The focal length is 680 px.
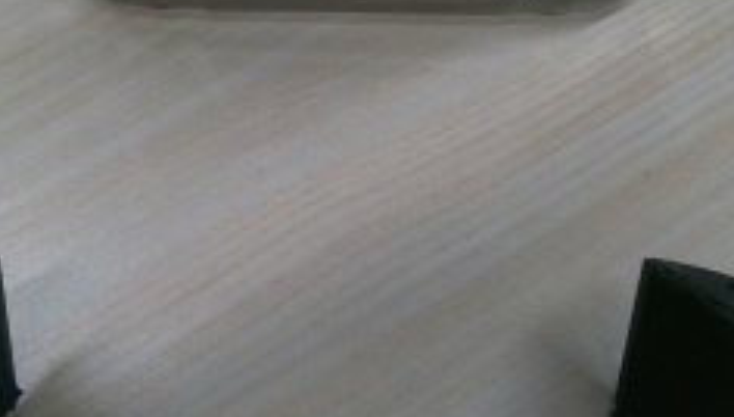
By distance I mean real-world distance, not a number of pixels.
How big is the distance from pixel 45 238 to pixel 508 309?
78 mm

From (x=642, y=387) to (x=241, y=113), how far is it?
0.080 metres

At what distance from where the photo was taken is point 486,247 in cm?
11.8

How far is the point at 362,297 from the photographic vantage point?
11.1 centimetres

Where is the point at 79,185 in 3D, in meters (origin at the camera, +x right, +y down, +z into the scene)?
(-0.051, -0.004, 0.115)

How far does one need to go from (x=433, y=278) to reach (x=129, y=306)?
0.050 meters

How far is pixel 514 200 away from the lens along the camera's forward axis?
123mm

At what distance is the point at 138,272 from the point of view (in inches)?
4.26

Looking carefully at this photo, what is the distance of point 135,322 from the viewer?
104 mm

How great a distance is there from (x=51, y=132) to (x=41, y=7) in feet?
0.107

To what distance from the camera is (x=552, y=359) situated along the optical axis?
109mm

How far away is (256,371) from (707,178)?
0.086 meters

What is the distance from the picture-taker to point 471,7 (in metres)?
0.144

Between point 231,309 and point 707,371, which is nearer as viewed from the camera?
point 707,371

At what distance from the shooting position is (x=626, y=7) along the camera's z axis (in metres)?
0.150

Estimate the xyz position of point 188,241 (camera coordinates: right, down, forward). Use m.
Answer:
(-0.031, 0.006, 0.112)

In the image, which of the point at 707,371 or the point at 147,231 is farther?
the point at 147,231

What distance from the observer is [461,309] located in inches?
4.40

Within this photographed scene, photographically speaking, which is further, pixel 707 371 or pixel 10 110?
pixel 10 110

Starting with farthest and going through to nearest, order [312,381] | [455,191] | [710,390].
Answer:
1. [455,191]
2. [312,381]
3. [710,390]

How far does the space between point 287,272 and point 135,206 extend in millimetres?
29

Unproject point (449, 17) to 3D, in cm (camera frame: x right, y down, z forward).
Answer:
(1.6, -3.8, 14.4)

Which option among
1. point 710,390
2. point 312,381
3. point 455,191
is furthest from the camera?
point 455,191
